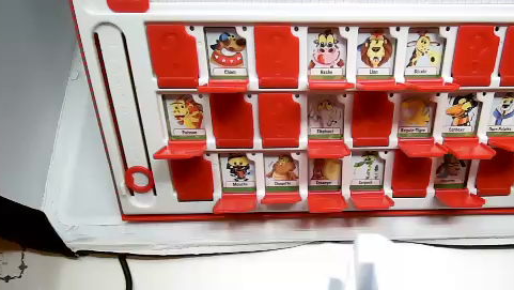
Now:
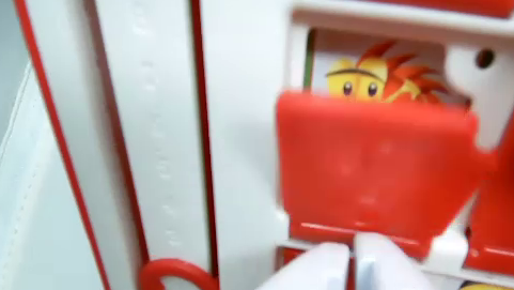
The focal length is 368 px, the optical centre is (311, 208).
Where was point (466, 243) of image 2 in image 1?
[214, 139]
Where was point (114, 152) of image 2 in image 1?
[116, 131]
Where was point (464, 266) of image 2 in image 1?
[216, 147]
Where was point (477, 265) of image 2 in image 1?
[219, 146]
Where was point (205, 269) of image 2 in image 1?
[147, 167]
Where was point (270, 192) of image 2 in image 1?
[161, 134]
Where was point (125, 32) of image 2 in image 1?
[118, 99]
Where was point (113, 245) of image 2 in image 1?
[116, 163]
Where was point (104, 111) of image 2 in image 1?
[113, 119]
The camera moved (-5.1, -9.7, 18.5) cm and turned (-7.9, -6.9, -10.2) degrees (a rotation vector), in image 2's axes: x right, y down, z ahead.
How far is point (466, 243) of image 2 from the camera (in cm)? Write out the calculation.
Same point in image 1: (214, 139)
Lens distortion: small
Corrected for the turn = (214, 139) rotated by (7.9, 6.9, 10.2) degrees = (276, 74)
Shift in x = 276 − 466 = -190 px
Pixels from centre = 276 − 311 = -35 px
Depth = (focal length × move right − pixels from centre × move ahead) / shift = (368 × (-5.1) − (-35) × 18.5) / (-190) = (-1876.8 − (-647.5)) / (-190) = -1229.3 / (-190) = 6.5 cm
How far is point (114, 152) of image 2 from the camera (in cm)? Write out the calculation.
Same point in image 1: (116, 131)
Lens distortion: small
Corrected for the turn = (116, 131) rotated by (7.9, 6.9, 10.2) degrees = (183, 52)
Shift in y = 52 − 152 = -100 px
Pixels from centre = 52 − 208 = -156 px
Depth = (focal length × move down − pixels from centre × move ahead) / shift = (368 × (-9.7) − (-156) × 18.5) / (-100) = (-3569.6 − (-2886)) / (-100) = -683.6 / (-100) = 6.8 cm
